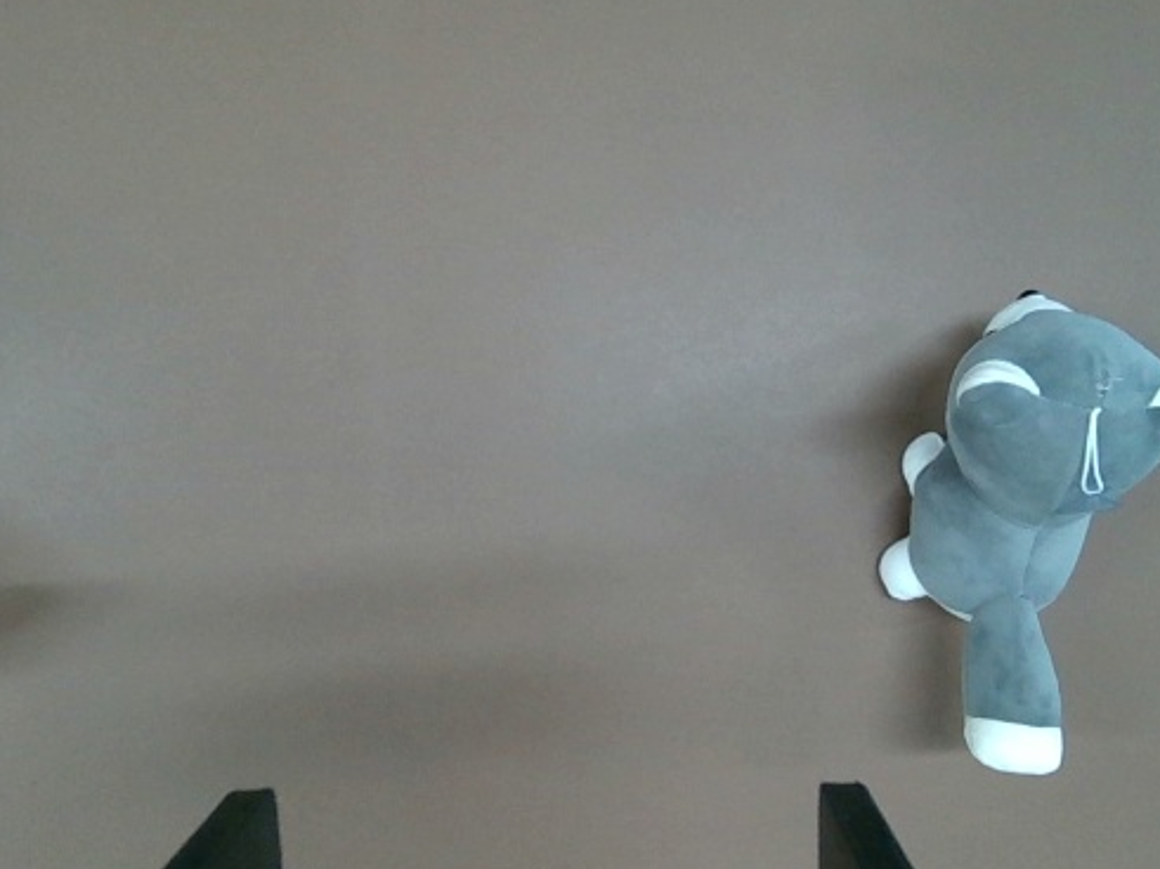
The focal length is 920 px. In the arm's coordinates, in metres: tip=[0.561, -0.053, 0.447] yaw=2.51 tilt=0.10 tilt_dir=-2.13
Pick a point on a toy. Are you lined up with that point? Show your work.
Toy: pixel (1064, 409)
Spot straight below the gripper: (594, 542)
Gap right in the picture ≈ 0.244 m
Gap up in the picture ≈ 0.079 m
Picture right, in the arm's axes = (cos(yaw), sin(yaw)) = (cos(2.51), sin(2.51)) = (-0.807, 0.590)
Picture up, in the arm's axes = (-sin(yaw), cos(yaw)) = (-0.590, -0.807)
Move = gap right × picture right + gap up × picture up = 0.244 × (-0.807, 0.590) + 0.079 × (-0.590, -0.807) = (-0.244, 0.080) m
New position = tip + move = (0.561, -0.053) + (-0.244, 0.080) = (0.317, 0.027) m
Distance to move = √((-0.244)² + 0.080²) = 0.257 m
Lined up (within 0.02 m)? 0.257 ≥ 0.02, so no
